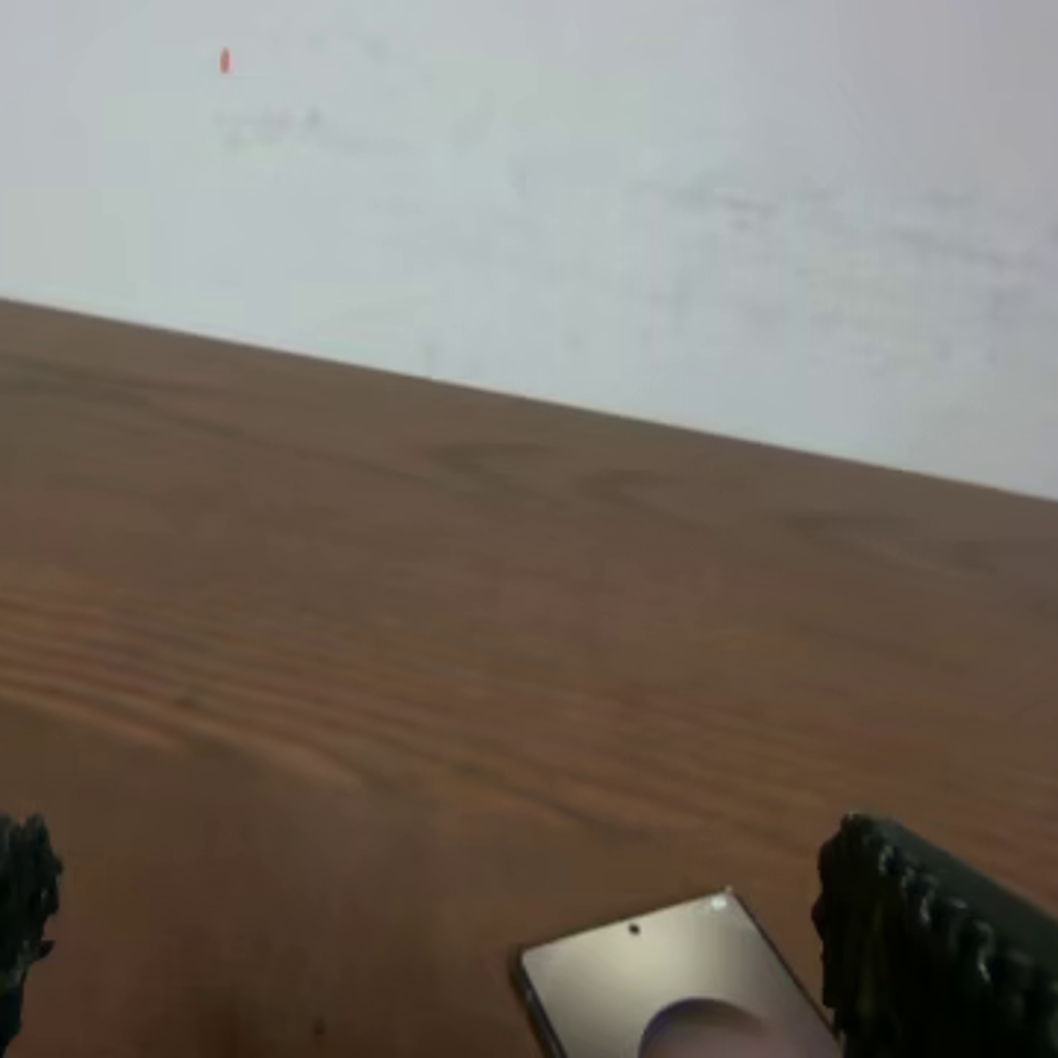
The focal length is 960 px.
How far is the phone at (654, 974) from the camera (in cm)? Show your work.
True span ≈ 8.0 cm
Edge pixels: (515, 974), (792, 974)
Span in pixels = 792 − 515 = 277 px
Distance from the camera = focal length × true span ÷ span in pixels = 960 × 8.0 ÷ 277 = 27.7 cm
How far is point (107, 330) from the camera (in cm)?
59.9
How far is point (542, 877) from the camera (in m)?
0.297
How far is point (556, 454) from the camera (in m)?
0.553
